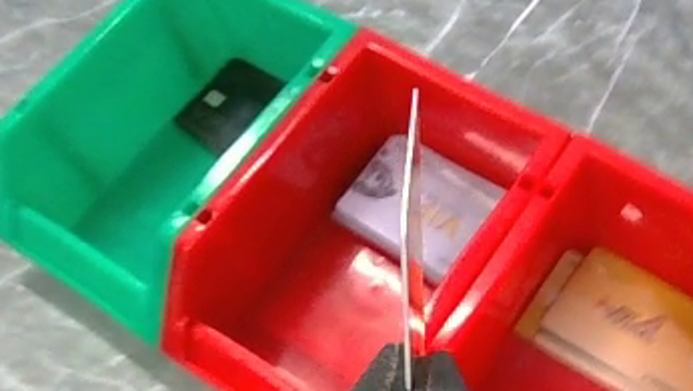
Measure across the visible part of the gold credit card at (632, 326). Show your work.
True span ≈ 6.0 cm
Edge pixels: (600, 382), (659, 282)
Apparent span = √((659 − 600)² + (382 − 282)²) = 116 px
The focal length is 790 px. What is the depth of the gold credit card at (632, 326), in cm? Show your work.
Depth = focal length × true span / apparent span = 790 × 6.0 / 116 = 40.9 cm
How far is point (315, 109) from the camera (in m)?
0.371
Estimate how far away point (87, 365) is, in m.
0.407
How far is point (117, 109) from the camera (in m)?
0.425
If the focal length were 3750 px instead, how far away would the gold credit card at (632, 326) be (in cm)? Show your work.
Depth = focal length × true span / apparent span = 3750 × 6.0 / 116 = 194.0 cm
